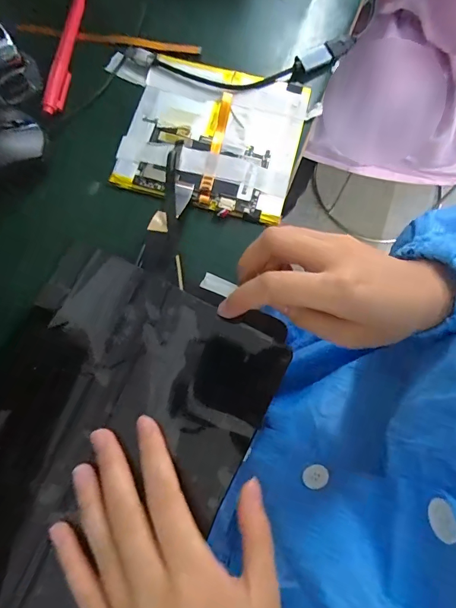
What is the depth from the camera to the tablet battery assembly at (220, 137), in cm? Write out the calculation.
Edges: (105, 69), (306, 115)
Real span parallel to the image plane: about 15.8 cm
Span in the image = sqrt((306 - 105)^2 + (115 - 69)^2) = 206 px
Focal length: about 390 px
Depth = focal length * real span / span in the image = 390 * 15.8 / 206 = 29.9 cm
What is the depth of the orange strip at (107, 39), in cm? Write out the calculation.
Edges: (17, 25), (200, 52)
Real span parallel to the image plane: about 15.4 cm
Span in the image = sqrt((200 - 17)^2 + (52 - 25)^2) = 185 px
Depth = focal length * real span / span in the image = 390 * 15.4 / 185 = 32.5 cm
